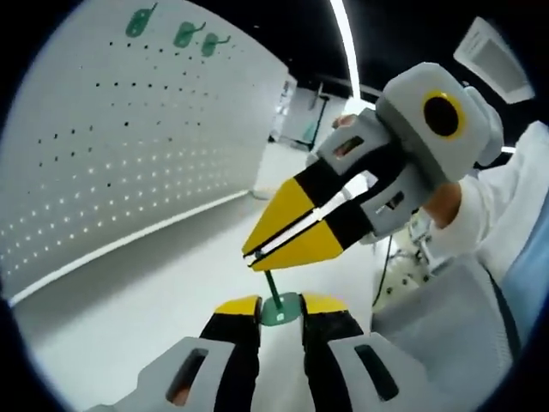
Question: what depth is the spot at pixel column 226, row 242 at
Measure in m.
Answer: around 0.303 metres

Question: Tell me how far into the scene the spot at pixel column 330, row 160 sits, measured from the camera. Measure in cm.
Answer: around 10.0 centimetres

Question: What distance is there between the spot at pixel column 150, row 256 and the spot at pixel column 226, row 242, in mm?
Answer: around 133 millimetres

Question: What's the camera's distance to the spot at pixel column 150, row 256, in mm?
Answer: around 217 millimetres

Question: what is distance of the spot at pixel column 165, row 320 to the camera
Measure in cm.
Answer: around 14.8 centimetres

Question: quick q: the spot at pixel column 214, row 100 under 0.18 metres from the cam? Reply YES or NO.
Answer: NO

